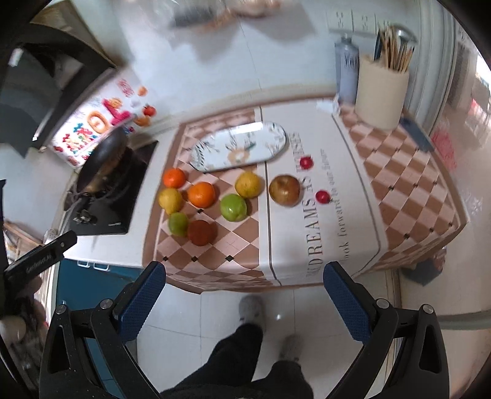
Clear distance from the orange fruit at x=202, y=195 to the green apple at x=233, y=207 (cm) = 4.0
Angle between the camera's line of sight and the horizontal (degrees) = 56
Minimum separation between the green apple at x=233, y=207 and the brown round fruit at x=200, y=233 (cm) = 3.1
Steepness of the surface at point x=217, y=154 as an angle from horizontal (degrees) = 1
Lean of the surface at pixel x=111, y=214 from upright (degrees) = 89
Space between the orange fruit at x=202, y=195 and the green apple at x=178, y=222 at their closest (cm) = 3.3
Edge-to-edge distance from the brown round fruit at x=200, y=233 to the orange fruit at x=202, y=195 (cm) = 4.9
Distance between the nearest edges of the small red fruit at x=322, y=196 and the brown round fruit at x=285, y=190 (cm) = 3.7
